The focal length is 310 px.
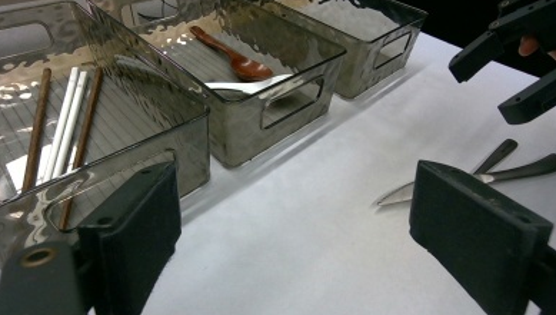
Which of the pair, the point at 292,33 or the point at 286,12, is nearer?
the point at 292,33

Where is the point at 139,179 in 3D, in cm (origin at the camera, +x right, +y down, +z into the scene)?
(-3.8, 0.6, 8.5)

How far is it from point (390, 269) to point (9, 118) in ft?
1.246

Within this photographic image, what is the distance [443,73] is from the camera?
0.463 meters

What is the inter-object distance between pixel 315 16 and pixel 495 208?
534mm

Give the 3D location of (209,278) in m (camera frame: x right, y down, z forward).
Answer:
(-0.048, 0.084, 0.215)

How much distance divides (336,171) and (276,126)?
0.072 m

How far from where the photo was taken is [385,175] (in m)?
0.304

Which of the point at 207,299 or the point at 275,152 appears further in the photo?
the point at 275,152

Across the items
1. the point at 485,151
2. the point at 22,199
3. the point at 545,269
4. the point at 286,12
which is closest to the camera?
the point at 545,269

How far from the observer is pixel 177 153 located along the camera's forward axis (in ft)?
0.726

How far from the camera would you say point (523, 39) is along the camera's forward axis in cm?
25.1

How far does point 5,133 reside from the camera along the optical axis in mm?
285

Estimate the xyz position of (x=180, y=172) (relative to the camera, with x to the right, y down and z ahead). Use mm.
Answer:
(-75, 11, 236)

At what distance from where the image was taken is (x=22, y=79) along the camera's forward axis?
340mm

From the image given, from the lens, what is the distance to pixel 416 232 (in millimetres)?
94

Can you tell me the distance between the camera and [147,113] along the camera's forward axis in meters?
0.317

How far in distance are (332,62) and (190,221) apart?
7.68 inches

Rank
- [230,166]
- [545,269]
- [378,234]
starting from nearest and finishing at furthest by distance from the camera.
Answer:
[545,269] < [378,234] < [230,166]

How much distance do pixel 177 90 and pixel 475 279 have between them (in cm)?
23.7

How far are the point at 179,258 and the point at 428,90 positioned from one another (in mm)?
377

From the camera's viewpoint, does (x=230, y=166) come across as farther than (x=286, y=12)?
No

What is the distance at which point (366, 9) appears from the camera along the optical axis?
467mm
